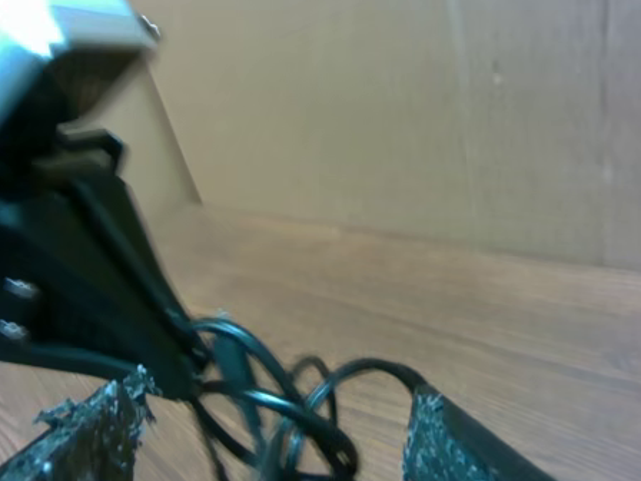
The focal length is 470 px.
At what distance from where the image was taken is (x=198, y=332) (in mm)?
166

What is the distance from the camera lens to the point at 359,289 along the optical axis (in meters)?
0.629

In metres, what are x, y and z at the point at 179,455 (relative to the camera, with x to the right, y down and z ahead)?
(-0.145, 0.221, 0.465)

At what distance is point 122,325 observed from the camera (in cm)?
14.1

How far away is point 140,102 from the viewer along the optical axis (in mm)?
1002

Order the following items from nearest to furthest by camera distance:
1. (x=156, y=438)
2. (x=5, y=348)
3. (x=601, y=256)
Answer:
(x=5, y=348)
(x=156, y=438)
(x=601, y=256)

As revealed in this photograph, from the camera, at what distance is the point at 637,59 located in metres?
0.433

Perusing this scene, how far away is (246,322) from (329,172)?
278 millimetres

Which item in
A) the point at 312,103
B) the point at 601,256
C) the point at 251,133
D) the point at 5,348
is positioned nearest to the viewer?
the point at 5,348

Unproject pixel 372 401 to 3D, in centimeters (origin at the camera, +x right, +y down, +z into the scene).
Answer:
(5.0, 15.8, 46.3)

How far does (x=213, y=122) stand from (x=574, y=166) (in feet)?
2.062

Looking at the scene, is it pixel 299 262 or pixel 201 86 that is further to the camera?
pixel 201 86

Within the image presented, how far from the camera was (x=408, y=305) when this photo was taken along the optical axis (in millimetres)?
574

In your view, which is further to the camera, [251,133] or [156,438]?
[251,133]

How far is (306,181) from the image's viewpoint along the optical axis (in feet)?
2.625

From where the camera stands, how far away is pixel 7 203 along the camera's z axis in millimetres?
128

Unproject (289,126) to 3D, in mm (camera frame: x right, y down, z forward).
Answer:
(-52, -187, 758)

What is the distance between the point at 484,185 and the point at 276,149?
14.39 inches

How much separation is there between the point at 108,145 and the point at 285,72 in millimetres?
565

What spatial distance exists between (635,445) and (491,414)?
0.101 metres

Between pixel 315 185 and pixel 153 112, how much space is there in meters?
0.483

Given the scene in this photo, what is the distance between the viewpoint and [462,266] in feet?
2.002
